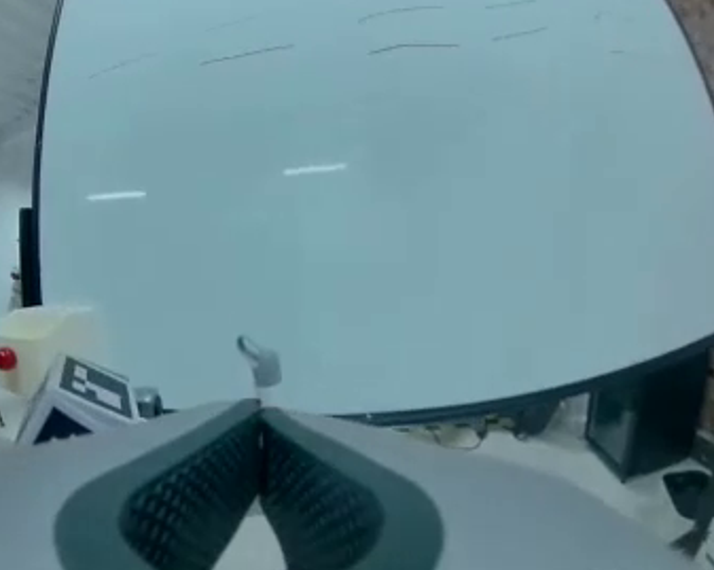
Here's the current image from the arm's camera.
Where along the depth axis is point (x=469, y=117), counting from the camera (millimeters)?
Roughly 368 mm
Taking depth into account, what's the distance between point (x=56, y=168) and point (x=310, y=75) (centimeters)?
Roughly 42.1 cm
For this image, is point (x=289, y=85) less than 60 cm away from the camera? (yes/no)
Yes
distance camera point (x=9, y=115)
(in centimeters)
Roughly 177.5 cm
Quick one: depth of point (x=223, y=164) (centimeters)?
Roughly 35.1 cm
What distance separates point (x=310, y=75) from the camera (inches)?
Roughly 13.8 in
